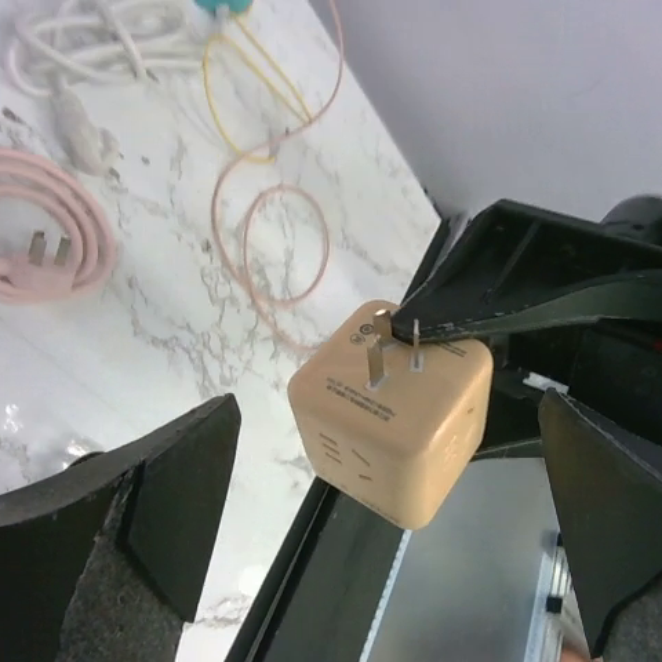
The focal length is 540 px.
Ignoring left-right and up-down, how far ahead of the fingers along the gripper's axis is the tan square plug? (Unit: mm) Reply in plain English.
Along the tool axis, the tan square plug sits beyond the tool tip by 9 millimetres.
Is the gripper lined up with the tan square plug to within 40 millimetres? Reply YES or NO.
YES.
